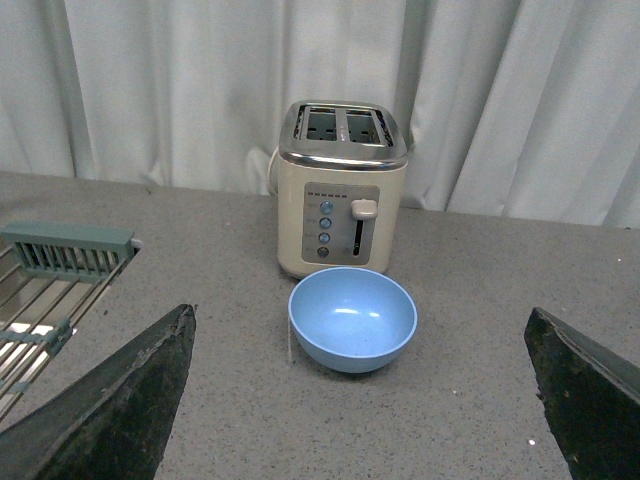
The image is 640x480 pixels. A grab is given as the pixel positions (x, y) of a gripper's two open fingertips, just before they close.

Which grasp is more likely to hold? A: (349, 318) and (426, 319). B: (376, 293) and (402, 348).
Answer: A

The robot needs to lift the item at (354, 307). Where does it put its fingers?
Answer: [[272, 330], [344, 326]]

